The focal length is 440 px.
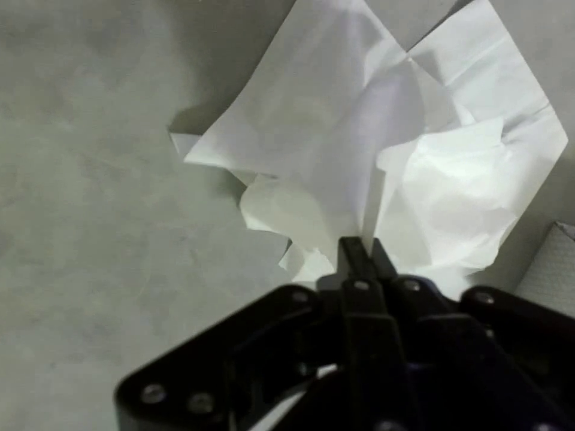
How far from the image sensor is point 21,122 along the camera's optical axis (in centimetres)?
35.1

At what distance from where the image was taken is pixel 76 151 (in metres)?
0.360

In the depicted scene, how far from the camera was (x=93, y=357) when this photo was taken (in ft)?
1.425

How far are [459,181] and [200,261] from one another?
22.8 centimetres

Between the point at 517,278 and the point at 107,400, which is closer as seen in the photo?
the point at 517,278

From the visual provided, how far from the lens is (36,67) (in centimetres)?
33.5

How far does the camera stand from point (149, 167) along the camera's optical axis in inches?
14.38

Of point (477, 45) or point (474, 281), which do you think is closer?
point (477, 45)

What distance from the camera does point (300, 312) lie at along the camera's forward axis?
11.4 cm

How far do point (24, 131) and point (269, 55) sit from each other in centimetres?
20.7

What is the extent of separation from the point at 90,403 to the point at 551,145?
498 millimetres

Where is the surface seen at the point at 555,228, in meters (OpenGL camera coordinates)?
(0.233, -0.012, -0.384)

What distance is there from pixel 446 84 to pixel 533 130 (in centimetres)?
8.2

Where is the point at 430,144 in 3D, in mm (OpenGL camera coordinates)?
(97, 48, -300)

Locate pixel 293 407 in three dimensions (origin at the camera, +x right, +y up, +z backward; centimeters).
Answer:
(0.1, -3.8, -8.6)

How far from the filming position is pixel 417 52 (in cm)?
33.0

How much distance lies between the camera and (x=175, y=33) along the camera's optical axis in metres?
0.328

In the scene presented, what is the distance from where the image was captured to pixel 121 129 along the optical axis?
35.3cm

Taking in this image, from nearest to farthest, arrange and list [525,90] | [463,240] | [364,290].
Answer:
1. [364,290]
2. [463,240]
3. [525,90]

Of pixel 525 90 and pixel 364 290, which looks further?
pixel 525 90

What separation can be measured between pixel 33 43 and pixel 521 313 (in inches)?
14.39

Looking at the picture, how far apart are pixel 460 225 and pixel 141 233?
263 mm

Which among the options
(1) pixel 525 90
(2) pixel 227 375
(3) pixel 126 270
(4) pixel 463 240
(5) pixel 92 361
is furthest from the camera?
(5) pixel 92 361
